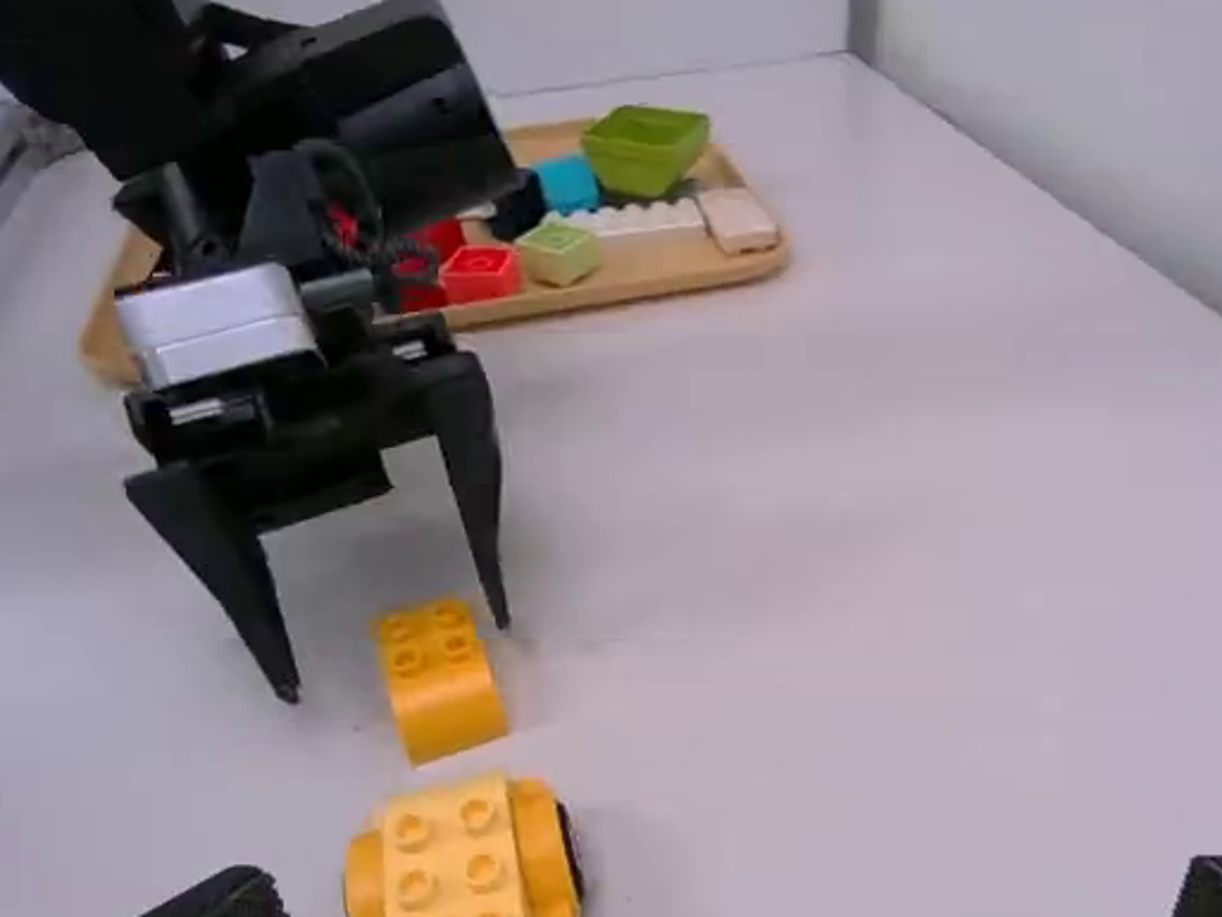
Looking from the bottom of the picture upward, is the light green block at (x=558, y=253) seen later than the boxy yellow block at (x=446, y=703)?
Yes
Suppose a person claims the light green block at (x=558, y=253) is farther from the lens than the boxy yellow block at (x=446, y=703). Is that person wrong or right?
Right
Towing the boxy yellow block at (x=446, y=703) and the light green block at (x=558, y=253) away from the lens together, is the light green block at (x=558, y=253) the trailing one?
No
